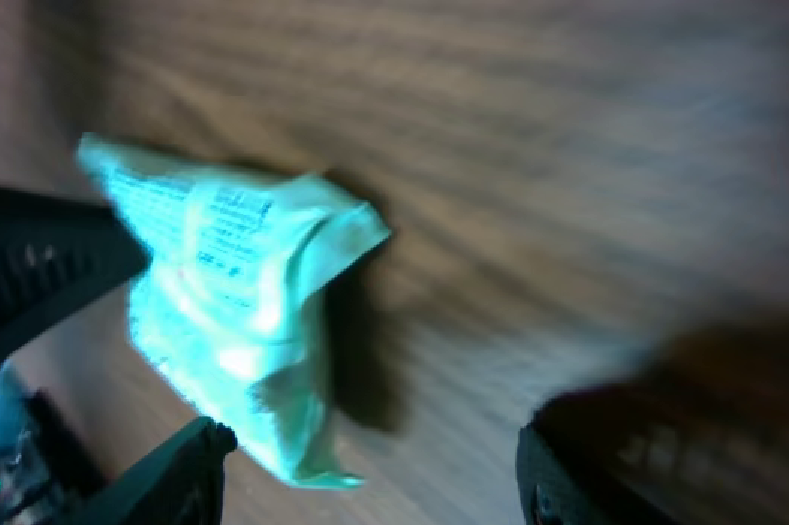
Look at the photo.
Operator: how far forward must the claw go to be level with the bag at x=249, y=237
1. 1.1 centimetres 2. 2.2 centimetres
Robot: 2. 2.2 centimetres
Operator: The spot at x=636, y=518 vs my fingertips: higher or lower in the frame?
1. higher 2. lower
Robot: 2. lower
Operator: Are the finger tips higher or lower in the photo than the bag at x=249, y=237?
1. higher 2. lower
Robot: 2. lower
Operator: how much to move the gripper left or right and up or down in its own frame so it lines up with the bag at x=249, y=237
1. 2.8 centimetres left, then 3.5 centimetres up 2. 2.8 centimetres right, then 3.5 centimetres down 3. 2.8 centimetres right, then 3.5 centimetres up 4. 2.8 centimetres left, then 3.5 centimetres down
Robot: 1. 2.8 centimetres left, then 3.5 centimetres up
